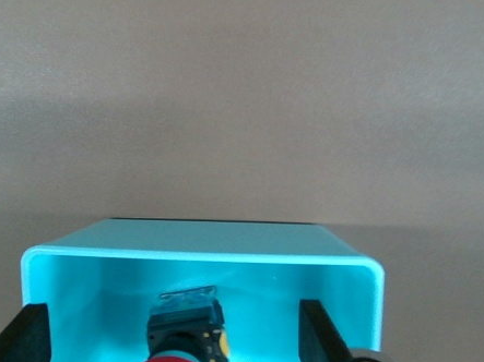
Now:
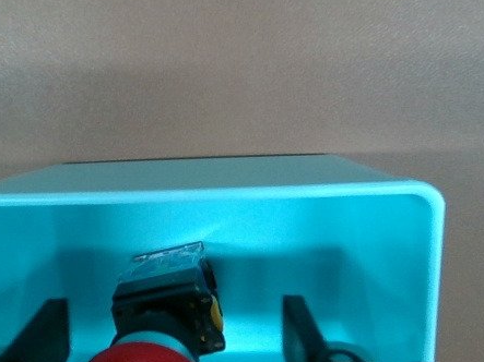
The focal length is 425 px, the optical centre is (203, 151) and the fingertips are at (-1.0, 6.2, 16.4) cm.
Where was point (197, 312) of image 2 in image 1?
[209, 340]
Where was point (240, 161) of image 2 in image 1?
[248, 225]
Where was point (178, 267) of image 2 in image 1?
[196, 305]
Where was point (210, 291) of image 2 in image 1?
[220, 325]
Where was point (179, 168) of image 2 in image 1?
[202, 229]
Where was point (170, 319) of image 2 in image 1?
[190, 344]
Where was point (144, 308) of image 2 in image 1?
[171, 334]
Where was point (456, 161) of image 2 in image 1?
[412, 237]
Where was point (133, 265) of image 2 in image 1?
[161, 301]
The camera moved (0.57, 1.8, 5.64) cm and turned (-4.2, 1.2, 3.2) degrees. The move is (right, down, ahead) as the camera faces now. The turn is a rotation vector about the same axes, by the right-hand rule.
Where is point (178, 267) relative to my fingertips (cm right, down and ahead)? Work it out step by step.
Match in image 1: (196, 305)
Lens distortion: small
Corrected for the turn = (196, 305) rotated by (4.2, -1.2, -3.2) degrees = (195, 271)
Disparity in x = 195 - 178 = 17 px
Pixels from centre = 195 - 203 = -8 px
Depth = (focal length * move right - pixels from centre * move ahead) / disparity = (425 * 0.57 - (-8) * 5.64) / 17 = (242.25 - (-45.12)) / 17 = 287.37 / 17 = 16.9 cm
Right of the camera = (x - centre x) * depth / focal length = (178 - 203) * 16.9 / 425 = -1.0 cm
Down from the camera = (y - centre y) * depth / focal length = (267 - 151) * 16.9 / 425 = 4.6 cm
From the fingertips = (right, down, depth) - fingertips = (-1.0, 4.6, 16.9) - (-1.0, 6.2, 16.4) = (0.0, -1.6, 0.5) cm
If I closed now, would that point be between the fingertips? maybe
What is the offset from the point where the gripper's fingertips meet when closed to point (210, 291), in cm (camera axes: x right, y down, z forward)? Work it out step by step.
Match in image 1: (220, 325)
Lens distortion: small
Corrected for the turn = (220, 325) rotated by (4.2, -1.2, -3.2) degrees = (219, 289)
Disparity in x = 219 - 210 = 9 px, too small to triangulate
Depth by eye ≈ 15.8 cm
Right of the camera = (x - centre x) * depth / focal length = (210 - 203) * 15.8 / 425 = 0.3 cm
Down from the camera = (y - centre y) * depth / focal length = (291 - 151) * 15.8 / 425 = 5.2 cm
From the fingertips = (right, down, depth) - fingertips = (0.3, 5.2, 15.8) - (-1.0, 6.2, 16.4) = (1.3, -1.0, -0.6) cm
If I closed now, would that point be between the fingertips? maybe
